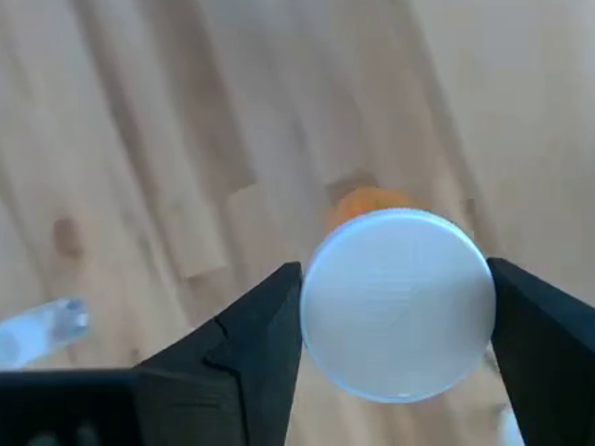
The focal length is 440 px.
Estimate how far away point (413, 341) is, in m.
0.094
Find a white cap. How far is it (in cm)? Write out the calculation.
Location: (396, 296)
Opposite edges: (398, 210), (398, 400)
Apparent size = 400 − 210 = 190 px
True size ≈ 4.2 cm
Depth = focal length × true size ÷ apparent size = 440 × 4.2 ÷ 190 = 9.7 cm
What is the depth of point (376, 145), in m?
0.333
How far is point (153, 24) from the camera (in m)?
0.324
